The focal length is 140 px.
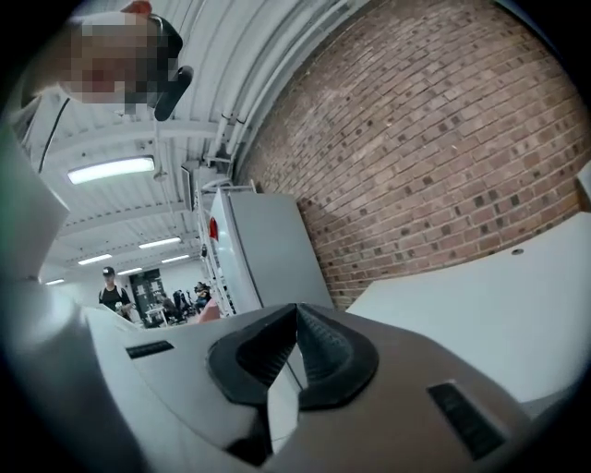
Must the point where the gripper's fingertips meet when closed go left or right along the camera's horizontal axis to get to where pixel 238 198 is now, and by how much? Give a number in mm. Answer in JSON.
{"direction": "left", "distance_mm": 337}

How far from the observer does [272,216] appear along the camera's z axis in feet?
2.891

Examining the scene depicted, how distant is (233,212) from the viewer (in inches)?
28.37

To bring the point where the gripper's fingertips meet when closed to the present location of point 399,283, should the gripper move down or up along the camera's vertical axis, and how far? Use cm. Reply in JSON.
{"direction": "down", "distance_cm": 19.0}

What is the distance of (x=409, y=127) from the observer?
0.459m

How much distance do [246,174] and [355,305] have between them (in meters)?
1.974

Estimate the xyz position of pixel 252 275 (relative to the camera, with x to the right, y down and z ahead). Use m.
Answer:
(-0.229, 0.209, 0.679)

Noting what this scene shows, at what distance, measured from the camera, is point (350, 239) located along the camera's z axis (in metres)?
0.845

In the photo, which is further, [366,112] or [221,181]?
[221,181]

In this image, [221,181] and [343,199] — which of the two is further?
[221,181]

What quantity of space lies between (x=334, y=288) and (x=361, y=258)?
0.353 m

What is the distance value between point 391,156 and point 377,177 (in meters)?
0.132

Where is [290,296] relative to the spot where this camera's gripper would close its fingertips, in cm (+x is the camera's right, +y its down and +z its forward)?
(-3.3, 30.4, 66.6)

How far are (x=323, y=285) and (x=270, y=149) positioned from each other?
1.380 metres

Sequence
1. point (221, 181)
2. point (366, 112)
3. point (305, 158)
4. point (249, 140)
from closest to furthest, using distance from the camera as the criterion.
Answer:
point (366, 112), point (305, 158), point (221, 181), point (249, 140)

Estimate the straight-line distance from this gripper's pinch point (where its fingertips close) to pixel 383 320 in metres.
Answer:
0.486

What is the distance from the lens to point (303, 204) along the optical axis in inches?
43.24

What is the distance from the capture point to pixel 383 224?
67.6 cm

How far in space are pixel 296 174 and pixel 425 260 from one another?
3.429 feet

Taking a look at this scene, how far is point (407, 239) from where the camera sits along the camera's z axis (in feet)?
1.944

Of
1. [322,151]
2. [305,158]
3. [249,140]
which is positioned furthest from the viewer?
[249,140]

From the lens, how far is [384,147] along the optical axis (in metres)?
0.579

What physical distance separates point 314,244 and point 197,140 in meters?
2.122

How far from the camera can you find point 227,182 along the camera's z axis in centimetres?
137.1

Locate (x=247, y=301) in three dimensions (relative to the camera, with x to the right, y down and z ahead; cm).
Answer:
(-25.1, 33.9, 64.7)

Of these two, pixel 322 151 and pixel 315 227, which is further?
pixel 315 227

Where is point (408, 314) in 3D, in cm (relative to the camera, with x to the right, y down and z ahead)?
(37.1, 26.5, 35.2)
